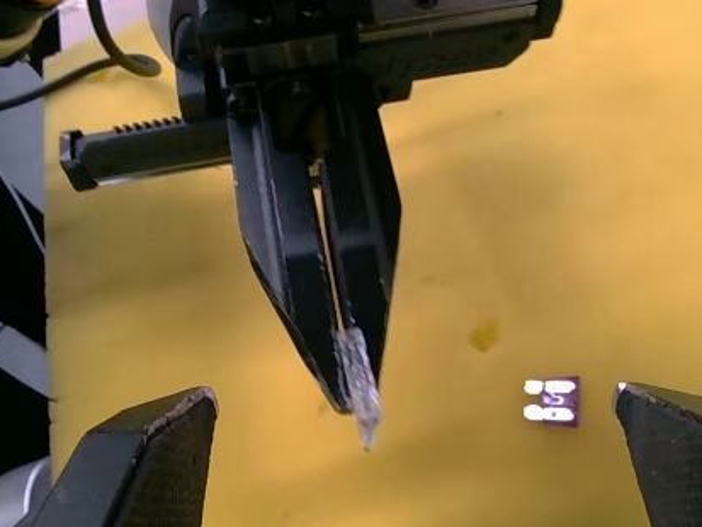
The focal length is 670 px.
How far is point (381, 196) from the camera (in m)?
0.14
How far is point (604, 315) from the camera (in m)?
0.24
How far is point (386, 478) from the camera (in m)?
0.23
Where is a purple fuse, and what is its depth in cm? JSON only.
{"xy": [551, 400], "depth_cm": 22.7}
